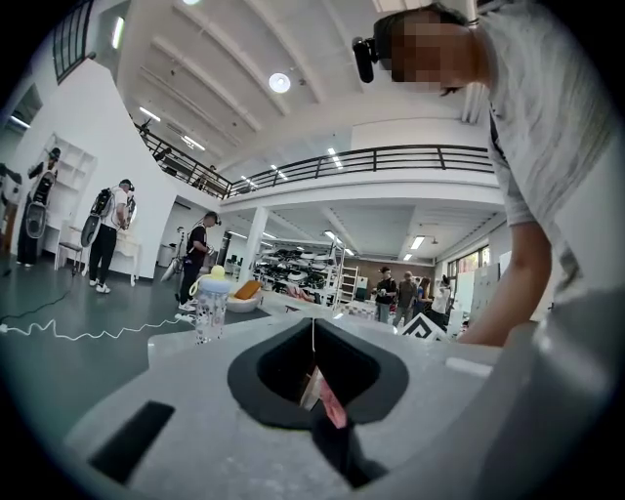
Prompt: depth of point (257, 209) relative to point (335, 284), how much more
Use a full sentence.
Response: The range offset of point (257, 209) beyond point (335, 284) is 80 cm.

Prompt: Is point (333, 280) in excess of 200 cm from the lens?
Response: yes

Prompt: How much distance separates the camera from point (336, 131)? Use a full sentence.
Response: The distance between the camera and point (336, 131) comes out to 329 cm.

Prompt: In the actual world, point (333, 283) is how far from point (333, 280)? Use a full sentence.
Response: Between point (333, 283) and point (333, 280), the distance is 6 cm.

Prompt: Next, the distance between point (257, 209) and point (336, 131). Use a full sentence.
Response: Measured in 3D, the distance from point (257, 209) to point (336, 131) is 295 cm.

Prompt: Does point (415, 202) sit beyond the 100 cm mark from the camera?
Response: yes

